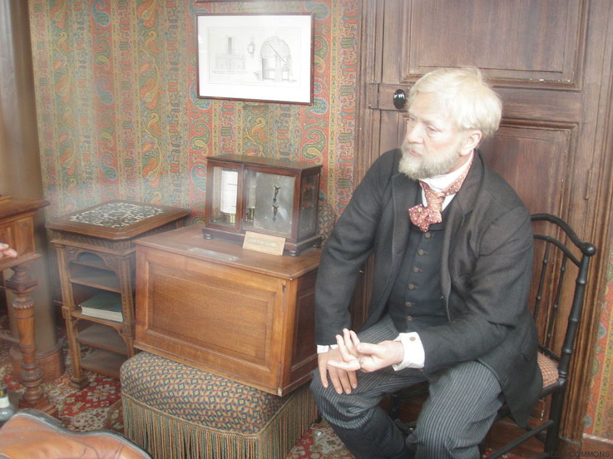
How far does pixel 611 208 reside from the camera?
2275mm

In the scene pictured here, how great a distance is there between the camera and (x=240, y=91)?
3027 millimetres

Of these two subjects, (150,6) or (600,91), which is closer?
(600,91)

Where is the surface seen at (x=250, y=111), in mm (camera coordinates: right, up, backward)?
(-264, 560, -3045)

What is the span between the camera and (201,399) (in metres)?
2.52

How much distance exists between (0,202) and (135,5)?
4.12 feet

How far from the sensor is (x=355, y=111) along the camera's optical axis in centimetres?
276

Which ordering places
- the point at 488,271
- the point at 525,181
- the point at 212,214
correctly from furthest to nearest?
1. the point at 212,214
2. the point at 525,181
3. the point at 488,271

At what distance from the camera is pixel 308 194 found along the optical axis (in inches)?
107

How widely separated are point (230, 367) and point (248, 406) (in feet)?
0.65

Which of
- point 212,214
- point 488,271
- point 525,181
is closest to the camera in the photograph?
point 488,271

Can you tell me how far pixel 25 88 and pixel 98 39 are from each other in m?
0.54

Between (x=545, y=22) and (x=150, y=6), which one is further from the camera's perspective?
(x=150, y=6)

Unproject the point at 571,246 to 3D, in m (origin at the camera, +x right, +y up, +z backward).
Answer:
(0.99, -0.06, -2.40)

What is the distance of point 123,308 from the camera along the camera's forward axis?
9.96 ft

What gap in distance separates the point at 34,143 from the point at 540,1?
2325 mm

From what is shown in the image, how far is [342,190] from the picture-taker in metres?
2.89

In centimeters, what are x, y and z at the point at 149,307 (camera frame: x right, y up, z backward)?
(-70, -34, -284)

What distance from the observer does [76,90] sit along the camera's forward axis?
11.5 feet

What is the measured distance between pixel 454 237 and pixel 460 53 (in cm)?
76

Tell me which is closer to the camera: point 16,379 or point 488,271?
point 488,271

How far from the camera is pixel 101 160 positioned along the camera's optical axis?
11.6ft

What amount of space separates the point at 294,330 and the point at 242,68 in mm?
1264
